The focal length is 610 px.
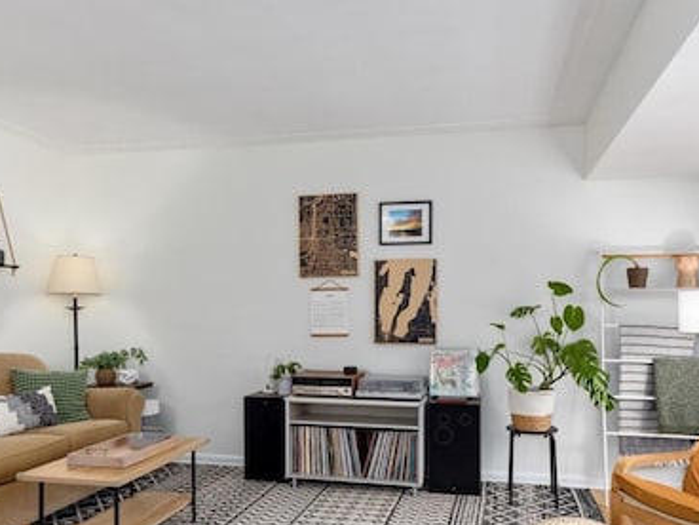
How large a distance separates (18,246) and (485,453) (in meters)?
3.77

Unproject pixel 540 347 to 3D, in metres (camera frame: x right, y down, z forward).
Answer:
(1.23, 0.55, 3.84)

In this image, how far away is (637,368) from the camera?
151 inches

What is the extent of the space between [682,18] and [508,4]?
0.77 meters

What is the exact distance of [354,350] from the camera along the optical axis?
4.52 metres

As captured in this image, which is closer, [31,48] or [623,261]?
[31,48]

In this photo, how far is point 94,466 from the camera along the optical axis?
9.39ft

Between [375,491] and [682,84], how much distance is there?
9.73 feet

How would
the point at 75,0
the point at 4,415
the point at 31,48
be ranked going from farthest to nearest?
1. the point at 4,415
2. the point at 31,48
3. the point at 75,0

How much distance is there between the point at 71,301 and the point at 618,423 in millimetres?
4282

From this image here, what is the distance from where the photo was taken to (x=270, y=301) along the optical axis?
185 inches

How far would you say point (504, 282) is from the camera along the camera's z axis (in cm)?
425

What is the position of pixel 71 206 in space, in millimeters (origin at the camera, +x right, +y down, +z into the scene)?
(-2284, -450, 5103)

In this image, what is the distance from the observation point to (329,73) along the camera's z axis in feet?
11.1

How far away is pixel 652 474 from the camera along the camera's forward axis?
12.7 ft

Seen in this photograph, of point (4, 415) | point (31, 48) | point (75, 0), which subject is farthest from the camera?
point (4, 415)

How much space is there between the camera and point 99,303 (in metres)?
5.01

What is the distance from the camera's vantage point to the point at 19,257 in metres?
4.64

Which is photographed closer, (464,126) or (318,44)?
(318,44)

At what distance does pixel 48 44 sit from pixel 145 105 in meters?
0.92

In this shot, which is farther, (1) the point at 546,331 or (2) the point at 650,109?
(1) the point at 546,331

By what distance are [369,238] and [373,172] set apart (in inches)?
19.5

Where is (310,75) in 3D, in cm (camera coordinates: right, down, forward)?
(-21, -103, 343)
